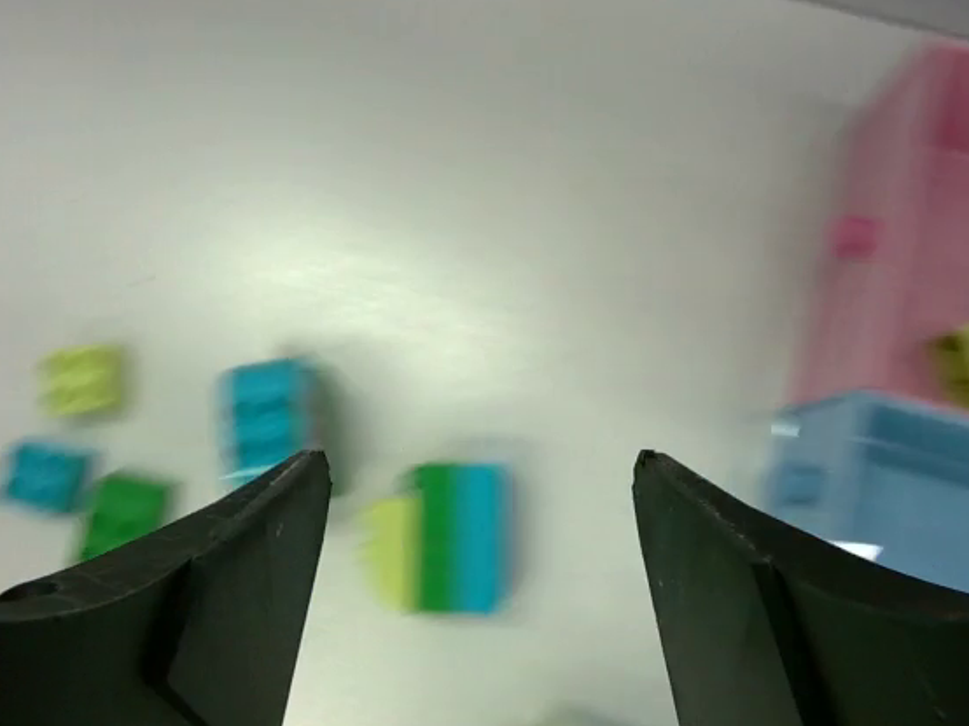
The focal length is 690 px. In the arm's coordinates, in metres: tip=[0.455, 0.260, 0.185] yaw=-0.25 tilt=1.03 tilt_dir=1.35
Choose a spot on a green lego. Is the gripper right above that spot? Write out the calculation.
Green lego: at (128, 502)
Spot straight below the gripper: (504, 479)
Error right in the picture ~ -0.175 m
Error up in the picture ~ -0.010 m
Picture right, in the arm's axes = (cos(yaw), sin(yaw)) = (cos(-0.25), sin(-0.25)) = (0.969, -0.247)
Picture up, in the arm's axes = (-sin(yaw), cos(yaw)) = (0.247, 0.969)
Move = error right * picture right + error up * picture up = -0.175 * (0.969, -0.247) + (-0.010) * (0.247, 0.969) = (-0.172, 0.034) m
Target = tip + move = (0.455, 0.260) + (-0.172, 0.034) = (0.283, 0.294) m
Length of the move = sqrt((-0.172)**2 + 0.034**2) = 0.175 m
Lined up (within 0.02 m)? 0.175 >= 0.02, so no
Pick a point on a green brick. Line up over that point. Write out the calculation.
Green brick: at (436, 478)
Spot straight below the gripper: (504, 479)
Error right in the picture ~ -0.029 m
Error up in the picture ~ 0.001 m
Picture right, in the arm's axes = (cos(yaw), sin(yaw)) = (cos(-0.25), sin(-0.25)) = (0.969, -0.247)
Picture up, in the arm's axes = (-sin(yaw), cos(yaw)) = (0.247, 0.969)
Move = error right * picture right + error up * picture up = -0.029 * (0.969, -0.247) + 0.001 * (0.247, 0.969) = (-0.028, 0.008) m
Target = tip + move = (0.455, 0.260) + (-0.028, 0.008) = (0.427, 0.268) m
Length of the move = sqrt((-0.028)**2 + 0.008**2) = 0.029 m
Lined up before moving (within 0.02 m)? 0.029 >= 0.02, so no
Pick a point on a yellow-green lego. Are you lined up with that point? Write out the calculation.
Yellow-green lego: at (83, 376)
Spot straight below the gripper: (504, 479)
Error right in the picture ~ -0.199 m
Error up in the picture ~ 0.048 m
Picture right, in the arm's axes = (cos(yaw), sin(yaw)) = (cos(-0.25), sin(-0.25)) = (0.969, -0.247)
Picture up, in the arm's axes = (-sin(yaw), cos(yaw)) = (0.247, 0.969)
Move = error right * picture right + error up * picture up = -0.199 * (0.969, -0.247) + 0.048 * (0.247, 0.969) = (-0.181, 0.096) m
Target = tip + move = (0.455, 0.260) + (-0.181, 0.096) = (0.274, 0.356) m
Length of the move = sqrt((-0.181)**2 + 0.096**2) = 0.205 m
Lined up (within 0.02 m)? 0.205 >= 0.02, so no
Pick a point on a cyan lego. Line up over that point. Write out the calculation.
Cyan lego: at (48, 473)
Spot straight below the gripper: (504, 479)
Error right in the picture ~ -0.213 m
Error up in the picture ~ 0.003 m
Picture right, in the arm's axes = (cos(yaw), sin(yaw)) = (cos(-0.25), sin(-0.25)) = (0.969, -0.247)
Picture up, in the arm's axes = (-sin(yaw), cos(yaw)) = (0.247, 0.969)
Move = error right * picture right + error up * picture up = -0.213 * (0.969, -0.247) + 0.003 * (0.247, 0.969) = (-0.206, 0.056) m
Target = tip + move = (0.455, 0.260) + (-0.206, 0.056) = (0.249, 0.316) m
Length of the move = sqrt((-0.206)**2 + 0.056**2) = 0.213 m
Lined up before moving (within 0.02 m)? 0.213 >= 0.02, so no
